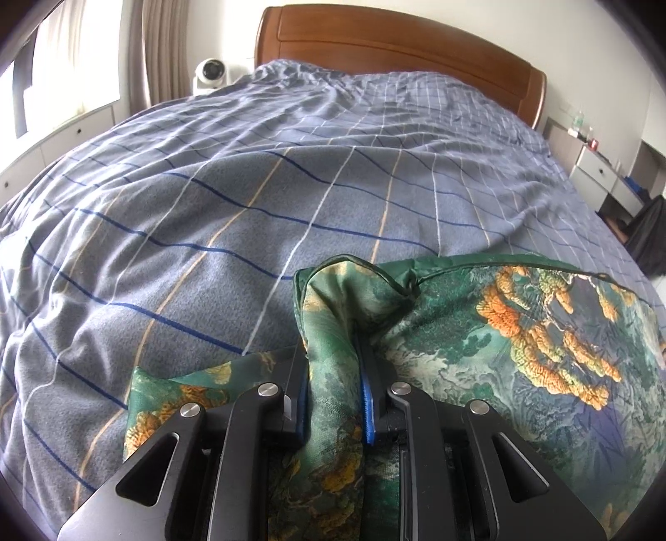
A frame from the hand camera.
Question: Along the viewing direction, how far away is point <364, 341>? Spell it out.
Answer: Eleven centimetres.

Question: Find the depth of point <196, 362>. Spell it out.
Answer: Ten centimetres.

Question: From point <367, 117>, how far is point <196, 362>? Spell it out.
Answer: Fifty-nine centimetres.

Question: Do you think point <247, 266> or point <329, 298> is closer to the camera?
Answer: Point <329, 298>.

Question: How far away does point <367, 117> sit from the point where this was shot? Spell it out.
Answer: Fifty centimetres.

